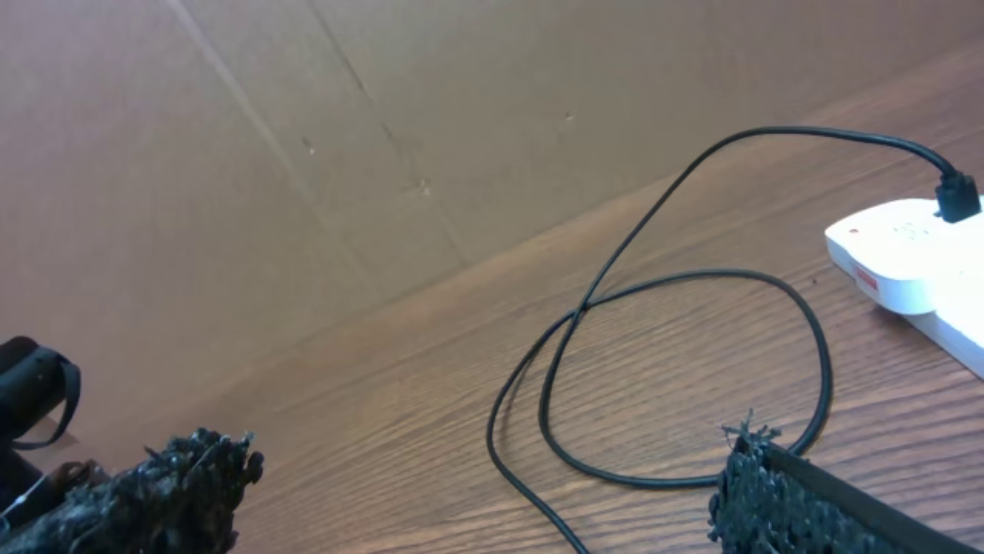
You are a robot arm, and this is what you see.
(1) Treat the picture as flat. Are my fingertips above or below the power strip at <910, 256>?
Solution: below
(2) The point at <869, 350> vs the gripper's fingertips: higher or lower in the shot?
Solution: higher
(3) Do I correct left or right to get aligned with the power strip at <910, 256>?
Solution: right
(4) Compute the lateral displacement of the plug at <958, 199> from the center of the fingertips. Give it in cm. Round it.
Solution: right 22 cm
